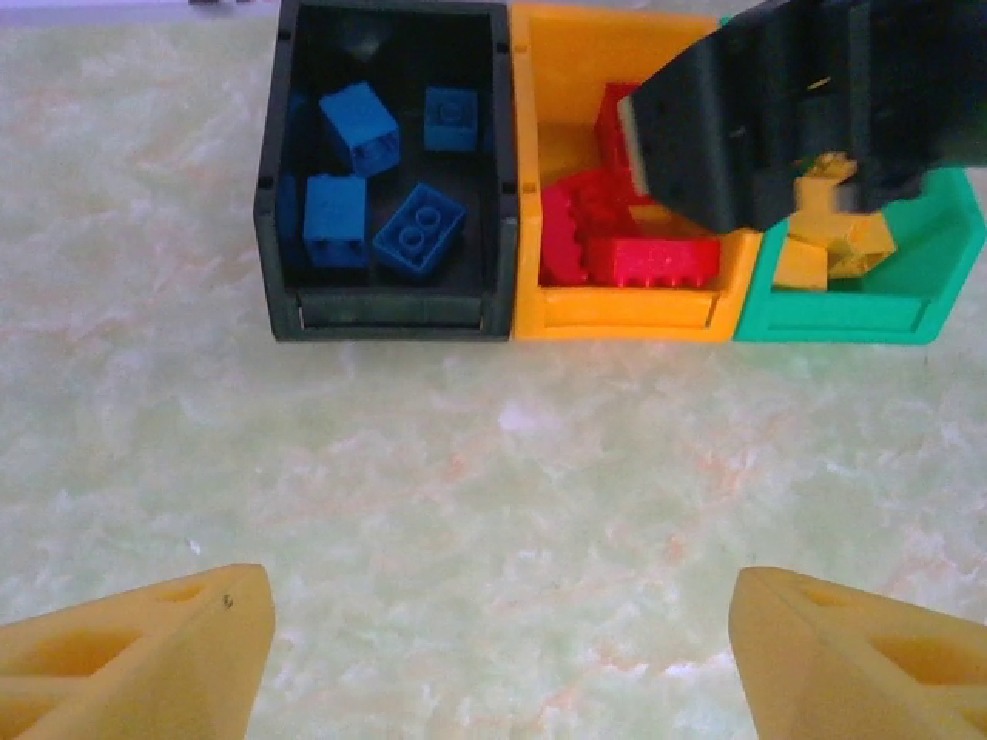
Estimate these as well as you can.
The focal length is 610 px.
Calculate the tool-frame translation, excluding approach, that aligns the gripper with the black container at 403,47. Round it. 6 centimeters left / 7 centimeters up
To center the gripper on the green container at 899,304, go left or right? right
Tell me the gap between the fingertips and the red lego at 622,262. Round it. roughly 24 centimeters
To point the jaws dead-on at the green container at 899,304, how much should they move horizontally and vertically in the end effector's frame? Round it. 22 centimeters right / 6 centimeters down
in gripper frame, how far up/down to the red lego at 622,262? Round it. 3 centimeters down
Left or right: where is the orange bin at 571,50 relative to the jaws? right
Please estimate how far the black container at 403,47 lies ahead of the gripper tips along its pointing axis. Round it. roughly 32 centimeters
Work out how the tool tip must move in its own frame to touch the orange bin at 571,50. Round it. 4 centimeters right / 6 centimeters up / 32 centimeters forward
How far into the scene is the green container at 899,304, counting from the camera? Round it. roughly 33 centimeters
